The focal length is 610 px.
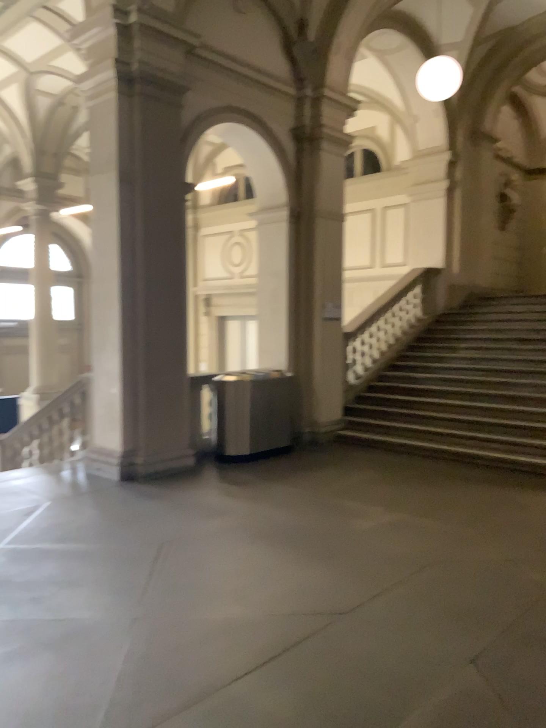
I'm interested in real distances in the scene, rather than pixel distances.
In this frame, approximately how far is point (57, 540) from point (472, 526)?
10.2 ft

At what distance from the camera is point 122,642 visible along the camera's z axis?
9.92 feet

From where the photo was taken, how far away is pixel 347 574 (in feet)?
12.6

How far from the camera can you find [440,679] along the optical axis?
273 centimetres

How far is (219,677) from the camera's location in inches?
108

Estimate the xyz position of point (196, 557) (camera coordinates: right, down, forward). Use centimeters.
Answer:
(-51, 136, 411)

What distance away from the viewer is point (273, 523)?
480cm

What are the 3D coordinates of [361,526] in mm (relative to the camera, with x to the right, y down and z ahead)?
(694, 1320, 4738)

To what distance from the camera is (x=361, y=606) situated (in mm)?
3432

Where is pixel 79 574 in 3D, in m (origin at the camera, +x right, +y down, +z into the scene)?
(-1.21, 1.37, 3.83)

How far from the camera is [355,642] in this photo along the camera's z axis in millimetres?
3037

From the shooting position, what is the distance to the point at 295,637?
3.09 m

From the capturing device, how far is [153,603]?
3445mm

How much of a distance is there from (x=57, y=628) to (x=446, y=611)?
6.83 feet
